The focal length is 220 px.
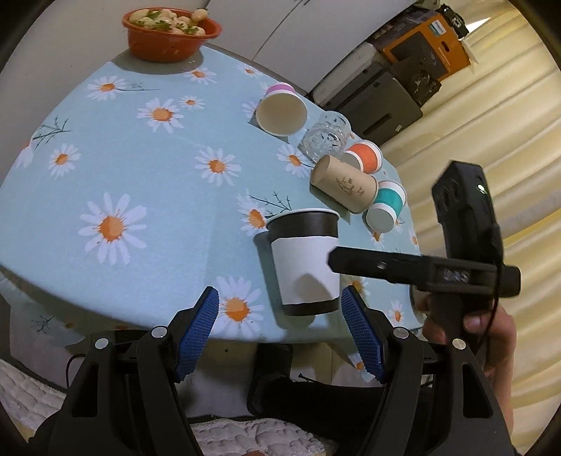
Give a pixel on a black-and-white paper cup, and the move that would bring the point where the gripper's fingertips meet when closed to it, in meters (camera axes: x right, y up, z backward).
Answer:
[304,261], offset (0.020, 0.012, -0.054)

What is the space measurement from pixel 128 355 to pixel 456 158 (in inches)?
52.20

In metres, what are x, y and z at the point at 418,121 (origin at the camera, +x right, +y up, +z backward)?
(0.847, 0.700, -1.003)

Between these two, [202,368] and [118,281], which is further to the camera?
[202,368]

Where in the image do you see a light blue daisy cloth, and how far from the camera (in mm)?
[140,168], 174 mm

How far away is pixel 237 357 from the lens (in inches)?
21.38

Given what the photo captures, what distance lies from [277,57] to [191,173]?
1.509 m

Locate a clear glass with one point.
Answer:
(325,139)

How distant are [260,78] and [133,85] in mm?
272

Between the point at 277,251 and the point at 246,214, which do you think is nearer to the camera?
the point at 277,251

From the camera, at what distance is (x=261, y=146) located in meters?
0.286

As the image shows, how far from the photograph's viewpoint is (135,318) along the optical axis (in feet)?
0.432

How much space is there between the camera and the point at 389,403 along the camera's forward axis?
4.2cm

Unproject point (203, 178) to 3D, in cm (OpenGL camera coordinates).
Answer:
(-8.3, 6.0, -21.4)

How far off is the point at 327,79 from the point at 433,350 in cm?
172.4

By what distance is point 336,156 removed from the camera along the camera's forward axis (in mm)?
324

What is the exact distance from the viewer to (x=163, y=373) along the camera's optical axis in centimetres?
5.1

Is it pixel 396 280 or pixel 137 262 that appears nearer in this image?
pixel 396 280

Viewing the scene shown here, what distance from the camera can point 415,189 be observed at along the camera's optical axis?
40.67 inches

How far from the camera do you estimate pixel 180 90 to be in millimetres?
236
